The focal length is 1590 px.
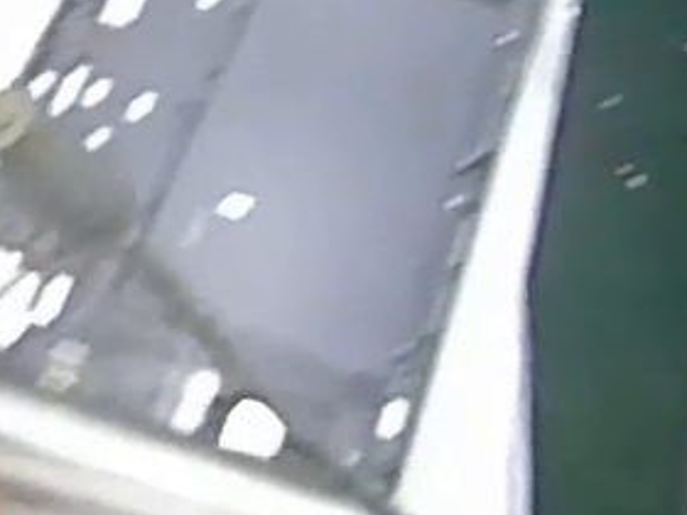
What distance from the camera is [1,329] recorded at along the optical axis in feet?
1.653

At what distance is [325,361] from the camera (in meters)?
0.523

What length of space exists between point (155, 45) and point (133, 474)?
0.165m

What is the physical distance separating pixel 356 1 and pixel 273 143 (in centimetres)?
7.4

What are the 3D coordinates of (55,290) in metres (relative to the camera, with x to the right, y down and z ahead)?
(-0.093, 0.011, 0.509)

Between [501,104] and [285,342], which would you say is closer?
[285,342]

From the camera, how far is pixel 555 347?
551mm

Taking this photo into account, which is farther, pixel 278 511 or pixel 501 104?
pixel 501 104

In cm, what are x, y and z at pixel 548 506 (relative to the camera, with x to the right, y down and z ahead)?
(6.7, 8.2, 53.6)

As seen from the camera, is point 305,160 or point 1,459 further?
point 305,160

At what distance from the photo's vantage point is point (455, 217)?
21.58 inches

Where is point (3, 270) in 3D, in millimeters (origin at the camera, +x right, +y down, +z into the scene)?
(-110, 4, 511)

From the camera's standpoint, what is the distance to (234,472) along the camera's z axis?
500mm

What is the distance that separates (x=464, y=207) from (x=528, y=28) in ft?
0.293

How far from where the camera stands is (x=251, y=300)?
53.2 centimetres

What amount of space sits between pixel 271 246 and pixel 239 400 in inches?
2.32

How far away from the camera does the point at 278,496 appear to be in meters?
0.499

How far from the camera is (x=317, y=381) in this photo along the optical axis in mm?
518

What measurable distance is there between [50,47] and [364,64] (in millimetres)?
114

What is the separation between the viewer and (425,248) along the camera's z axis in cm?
54.4

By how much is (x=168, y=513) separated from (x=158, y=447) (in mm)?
20
